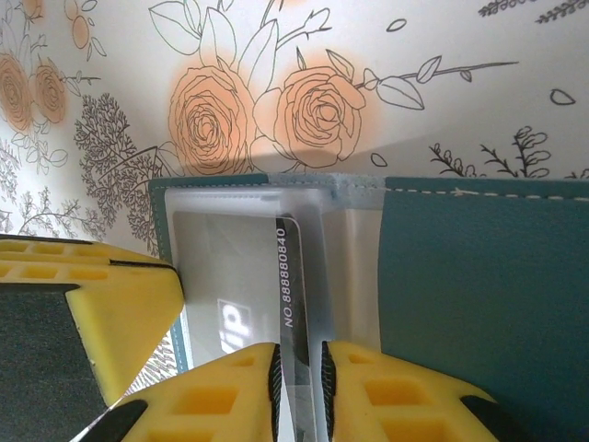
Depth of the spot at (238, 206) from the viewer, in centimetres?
Estimated at 10.0 cm.
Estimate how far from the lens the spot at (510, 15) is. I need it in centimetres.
Depth: 6.7 cm.
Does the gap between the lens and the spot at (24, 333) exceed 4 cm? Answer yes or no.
yes
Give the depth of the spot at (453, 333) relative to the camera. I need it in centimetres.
6.8 cm.
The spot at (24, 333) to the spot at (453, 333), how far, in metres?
Estimated: 0.097 m.
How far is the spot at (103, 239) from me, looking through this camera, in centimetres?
It's 17.6 cm away.
